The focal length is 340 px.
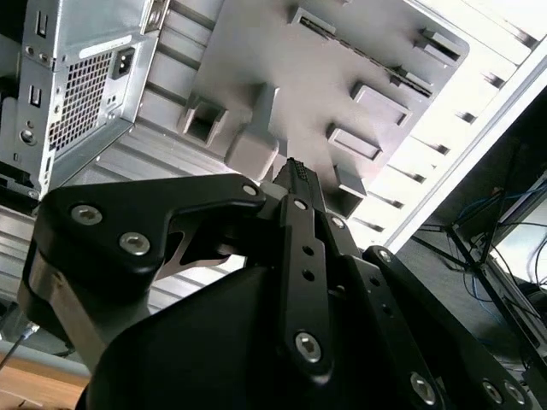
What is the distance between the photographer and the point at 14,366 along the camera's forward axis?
0.801 meters

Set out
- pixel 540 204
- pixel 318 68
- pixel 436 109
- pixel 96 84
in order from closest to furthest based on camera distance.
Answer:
1. pixel 96 84
2. pixel 318 68
3. pixel 436 109
4. pixel 540 204

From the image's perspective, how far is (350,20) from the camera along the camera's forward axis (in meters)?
0.297

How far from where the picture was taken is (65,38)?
0.167 m

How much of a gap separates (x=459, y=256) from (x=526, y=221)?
26.2 cm

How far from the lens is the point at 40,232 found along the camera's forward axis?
74 millimetres

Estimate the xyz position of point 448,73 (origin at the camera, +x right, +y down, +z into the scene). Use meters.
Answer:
(0.166, -0.122, 0.318)

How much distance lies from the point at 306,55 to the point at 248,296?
283 mm

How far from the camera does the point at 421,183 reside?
389 millimetres

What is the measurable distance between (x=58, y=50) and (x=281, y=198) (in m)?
0.137

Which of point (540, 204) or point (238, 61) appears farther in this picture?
point (540, 204)

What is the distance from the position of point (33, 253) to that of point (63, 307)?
0.015 meters

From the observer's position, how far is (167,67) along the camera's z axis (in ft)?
1.082

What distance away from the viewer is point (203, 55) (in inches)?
12.54

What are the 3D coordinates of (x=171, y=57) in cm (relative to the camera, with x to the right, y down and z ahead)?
(-9.8, -14.0, 32.6)

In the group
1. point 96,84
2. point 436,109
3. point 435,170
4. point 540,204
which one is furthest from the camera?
point 540,204

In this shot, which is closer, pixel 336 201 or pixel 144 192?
pixel 144 192

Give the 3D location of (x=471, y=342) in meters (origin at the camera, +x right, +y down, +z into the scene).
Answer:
(0.055, 0.039, 0.093)

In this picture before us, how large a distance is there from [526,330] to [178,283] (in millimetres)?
1171

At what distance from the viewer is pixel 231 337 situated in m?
0.068

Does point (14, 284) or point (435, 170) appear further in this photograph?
point (14, 284)

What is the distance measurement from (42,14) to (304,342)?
18.6 cm

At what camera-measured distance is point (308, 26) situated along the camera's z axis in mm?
281
